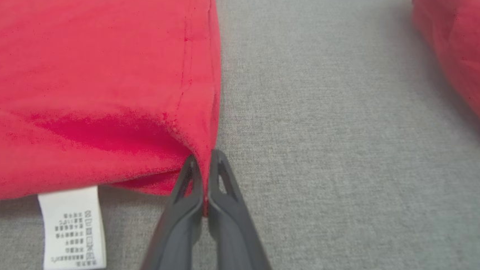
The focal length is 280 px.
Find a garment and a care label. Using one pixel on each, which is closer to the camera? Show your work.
Garment: pixel (11, 79), depth ≈ 16.5 cm
Care label: pixel (72, 227), depth ≈ 10.5 cm
Depths: 10.5 < 16.5
Closer to the camera: care label
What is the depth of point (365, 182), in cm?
12.4
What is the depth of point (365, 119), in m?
0.145
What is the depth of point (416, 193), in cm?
12.0
